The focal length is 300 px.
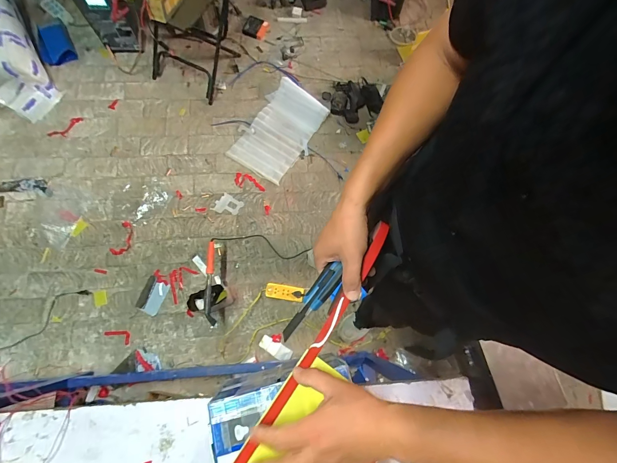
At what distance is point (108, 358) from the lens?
4.178 feet

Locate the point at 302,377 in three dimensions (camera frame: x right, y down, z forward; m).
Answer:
(-0.008, 0.199, 0.413)

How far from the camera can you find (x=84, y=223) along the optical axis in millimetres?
1412

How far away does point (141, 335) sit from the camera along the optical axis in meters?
1.30

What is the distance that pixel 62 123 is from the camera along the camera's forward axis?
1.56 m

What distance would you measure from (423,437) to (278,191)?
1.26 metres

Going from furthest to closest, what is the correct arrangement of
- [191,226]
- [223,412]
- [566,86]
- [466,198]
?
1. [191,226]
2. [223,412]
3. [466,198]
4. [566,86]

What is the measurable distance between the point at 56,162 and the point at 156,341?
1010 millimetres

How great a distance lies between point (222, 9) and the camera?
153.6 centimetres

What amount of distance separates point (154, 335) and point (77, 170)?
90.8cm

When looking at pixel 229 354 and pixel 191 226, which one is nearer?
pixel 229 354

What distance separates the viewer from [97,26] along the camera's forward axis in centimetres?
155.2

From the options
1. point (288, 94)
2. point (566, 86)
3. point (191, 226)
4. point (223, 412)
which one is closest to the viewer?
point (566, 86)

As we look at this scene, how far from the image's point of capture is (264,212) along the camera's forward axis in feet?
4.81

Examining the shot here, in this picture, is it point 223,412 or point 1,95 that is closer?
point 223,412

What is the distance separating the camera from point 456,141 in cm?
31.0

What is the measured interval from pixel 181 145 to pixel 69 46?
32.24 inches

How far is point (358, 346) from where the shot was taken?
4.373 feet

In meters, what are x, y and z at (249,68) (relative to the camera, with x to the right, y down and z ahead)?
(-0.330, -0.911, 1.700)

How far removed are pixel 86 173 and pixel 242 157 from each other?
2.526 feet

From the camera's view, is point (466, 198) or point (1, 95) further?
point (1, 95)

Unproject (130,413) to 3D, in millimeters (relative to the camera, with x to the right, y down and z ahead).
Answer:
(-352, 360, 600)

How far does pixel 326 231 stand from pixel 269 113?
132.0cm
